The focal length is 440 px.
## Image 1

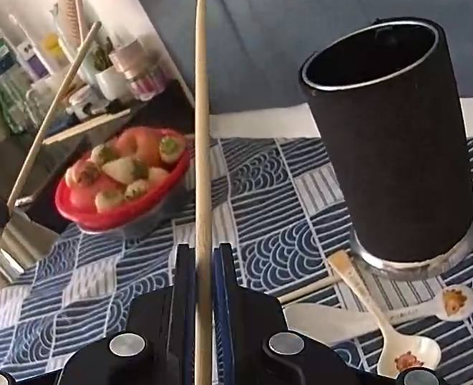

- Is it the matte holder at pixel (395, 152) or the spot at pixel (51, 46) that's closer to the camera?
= matte holder at pixel (395, 152)
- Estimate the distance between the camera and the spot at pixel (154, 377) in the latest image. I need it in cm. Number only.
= 7.5
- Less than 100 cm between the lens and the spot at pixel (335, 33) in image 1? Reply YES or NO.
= YES
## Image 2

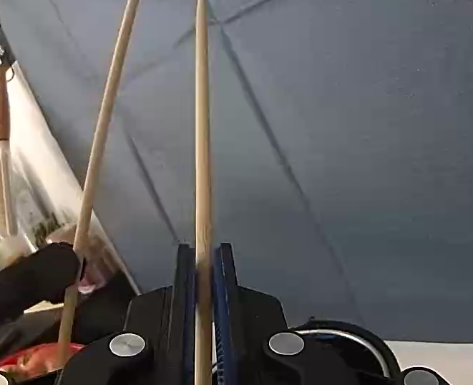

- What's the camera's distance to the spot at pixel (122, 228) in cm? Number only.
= 59.4
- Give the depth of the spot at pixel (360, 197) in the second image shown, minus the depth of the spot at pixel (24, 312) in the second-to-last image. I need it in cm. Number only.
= -16.0
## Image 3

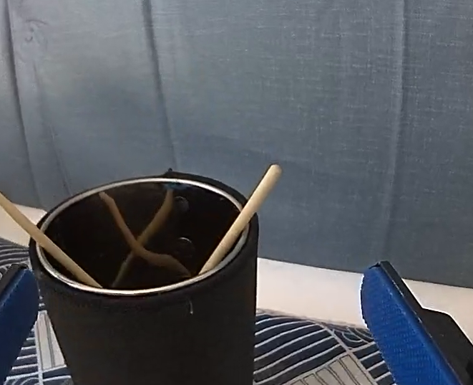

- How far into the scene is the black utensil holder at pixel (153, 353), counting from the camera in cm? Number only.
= 16.8
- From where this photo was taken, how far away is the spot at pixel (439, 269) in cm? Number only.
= 35.6
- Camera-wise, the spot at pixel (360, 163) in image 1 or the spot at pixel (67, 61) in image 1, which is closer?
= spot at pixel (360, 163) in image 1
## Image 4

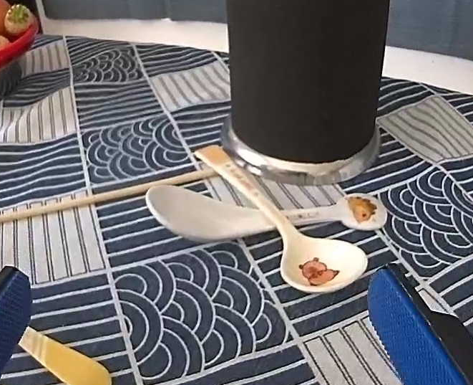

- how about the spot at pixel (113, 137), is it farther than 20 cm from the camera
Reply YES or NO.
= YES
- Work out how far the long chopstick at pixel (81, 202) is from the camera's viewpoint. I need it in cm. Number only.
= 26.8
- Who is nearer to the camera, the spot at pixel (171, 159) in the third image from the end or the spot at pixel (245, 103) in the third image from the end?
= spot at pixel (245, 103) in the third image from the end
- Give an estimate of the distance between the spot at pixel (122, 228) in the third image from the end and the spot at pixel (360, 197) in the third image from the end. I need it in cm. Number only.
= 37.1
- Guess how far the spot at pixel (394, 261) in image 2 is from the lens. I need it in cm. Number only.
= 33.4
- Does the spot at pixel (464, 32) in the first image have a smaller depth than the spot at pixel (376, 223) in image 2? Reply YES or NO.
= NO
